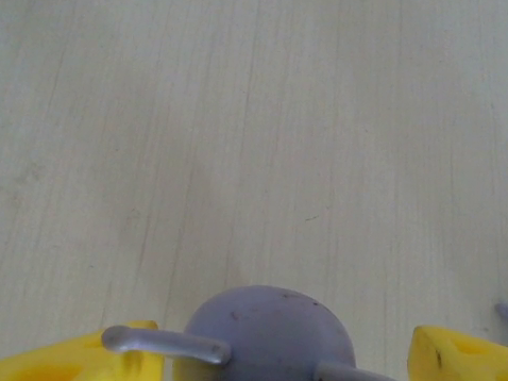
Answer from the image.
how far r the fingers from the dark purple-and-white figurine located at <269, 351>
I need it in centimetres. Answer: 1.9
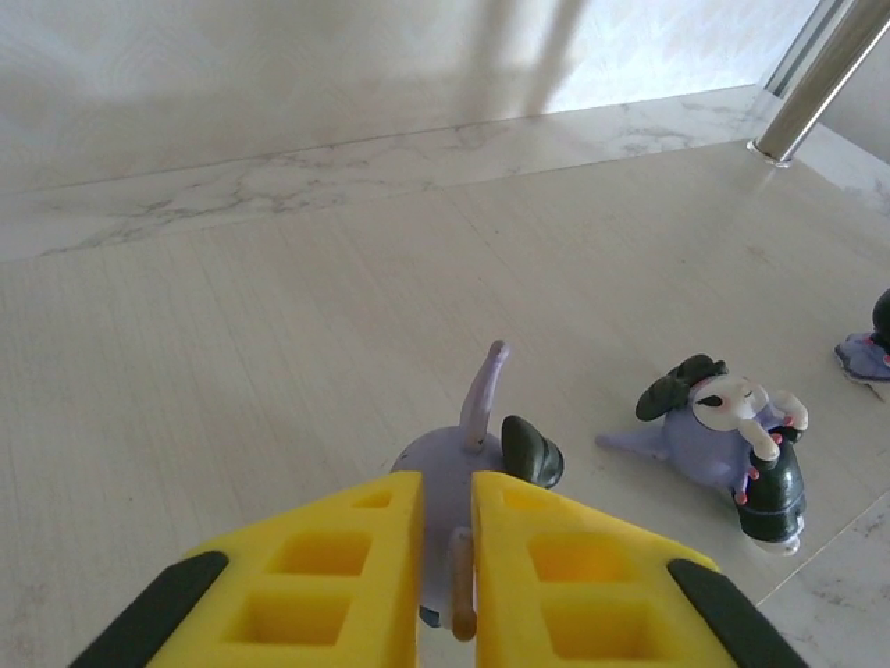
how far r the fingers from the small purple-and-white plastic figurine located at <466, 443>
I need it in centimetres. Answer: 1.4
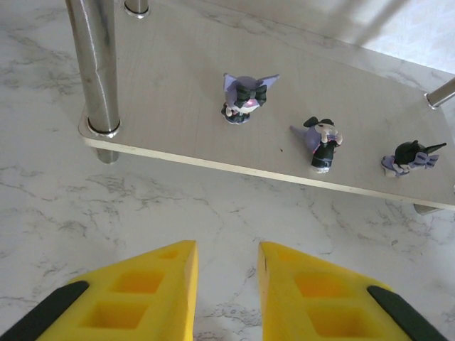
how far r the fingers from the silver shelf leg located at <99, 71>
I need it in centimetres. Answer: 15.5
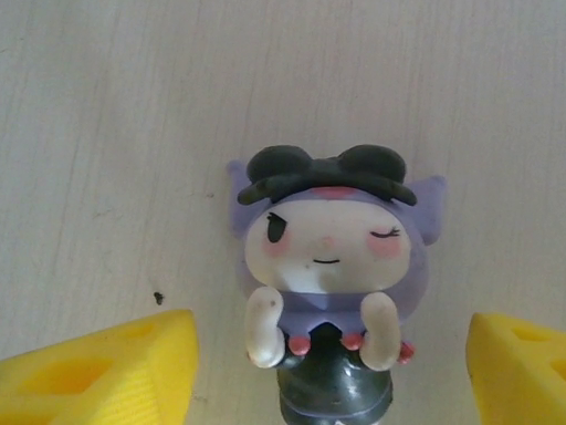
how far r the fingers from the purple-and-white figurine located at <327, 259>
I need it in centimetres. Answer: 3.3
